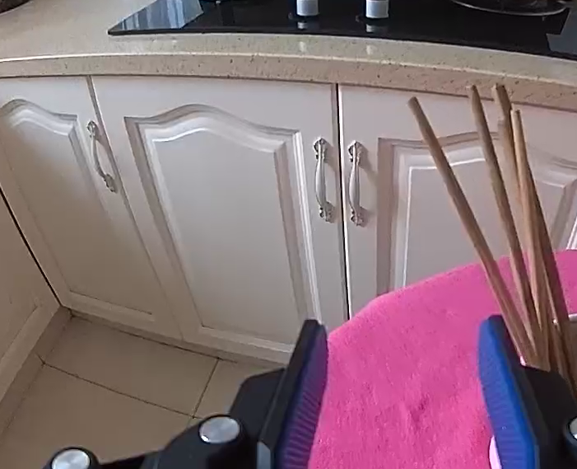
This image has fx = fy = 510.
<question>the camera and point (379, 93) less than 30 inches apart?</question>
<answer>yes</answer>
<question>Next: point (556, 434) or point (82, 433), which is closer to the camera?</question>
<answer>point (556, 434)</answer>
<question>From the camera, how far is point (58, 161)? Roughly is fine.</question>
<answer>35 inches</answer>
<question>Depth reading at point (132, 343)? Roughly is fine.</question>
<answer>50 inches</answer>
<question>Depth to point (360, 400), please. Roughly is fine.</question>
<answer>13 inches</answer>
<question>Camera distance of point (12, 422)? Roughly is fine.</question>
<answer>43 inches</answer>
